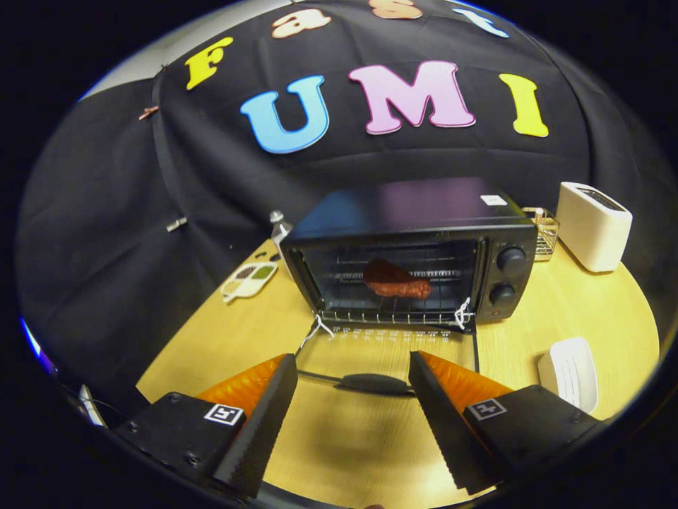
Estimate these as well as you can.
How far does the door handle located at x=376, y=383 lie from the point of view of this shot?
26.1 cm
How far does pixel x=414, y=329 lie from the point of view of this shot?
33.0 cm
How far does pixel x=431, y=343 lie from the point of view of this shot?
29.6 cm
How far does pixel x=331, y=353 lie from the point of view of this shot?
33.8 cm
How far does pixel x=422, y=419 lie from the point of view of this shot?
19.6 cm
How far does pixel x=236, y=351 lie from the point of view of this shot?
39.5 cm
